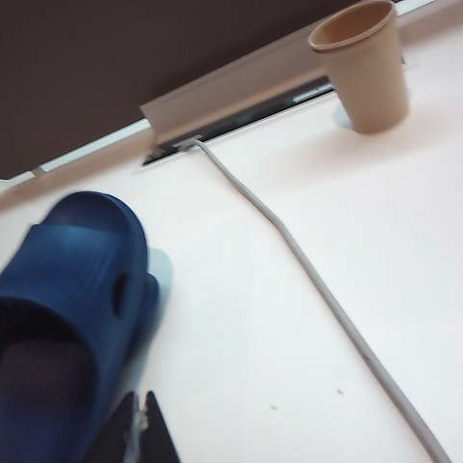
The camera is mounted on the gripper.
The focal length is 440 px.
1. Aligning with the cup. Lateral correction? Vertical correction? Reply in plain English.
The gripper is lined up with the cup once it moves 15 cm right and 2 cm up.
